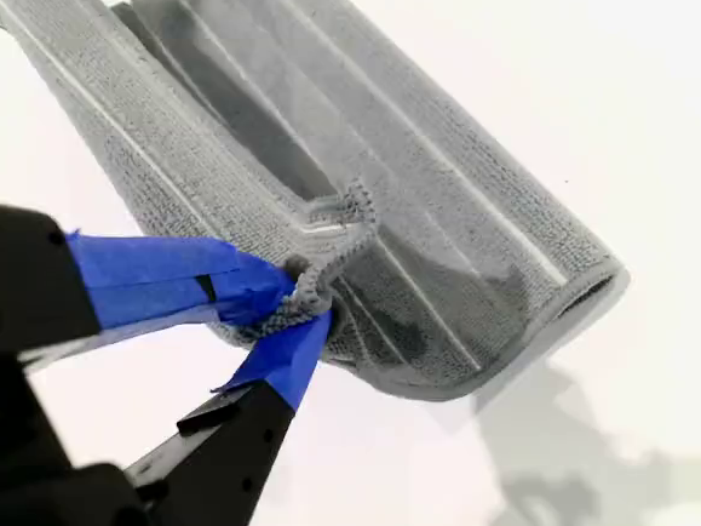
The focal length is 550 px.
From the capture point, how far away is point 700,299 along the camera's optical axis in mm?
180

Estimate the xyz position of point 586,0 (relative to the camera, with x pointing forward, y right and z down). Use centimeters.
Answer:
(18.6, 8.1, -9.0)

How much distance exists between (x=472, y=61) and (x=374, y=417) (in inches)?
6.55

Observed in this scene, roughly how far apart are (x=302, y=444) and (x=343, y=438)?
0.93 inches

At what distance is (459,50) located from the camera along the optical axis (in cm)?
21.7

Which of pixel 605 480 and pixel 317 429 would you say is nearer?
pixel 605 480

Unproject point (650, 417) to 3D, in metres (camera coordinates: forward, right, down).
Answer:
(0.195, 0.107, 0.055)

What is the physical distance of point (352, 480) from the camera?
27.4cm

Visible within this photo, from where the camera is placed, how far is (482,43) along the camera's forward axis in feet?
0.693

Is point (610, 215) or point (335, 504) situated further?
point (335, 504)

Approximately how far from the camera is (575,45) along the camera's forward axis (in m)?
0.191

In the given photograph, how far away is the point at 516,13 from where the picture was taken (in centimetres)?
20.1

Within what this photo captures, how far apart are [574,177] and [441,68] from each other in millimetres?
70

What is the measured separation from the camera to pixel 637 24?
0.179 m

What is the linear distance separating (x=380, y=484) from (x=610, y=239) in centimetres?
15.8

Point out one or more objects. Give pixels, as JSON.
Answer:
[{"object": "towel", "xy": [429, 204]}]

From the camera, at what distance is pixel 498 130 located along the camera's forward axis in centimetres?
21.2
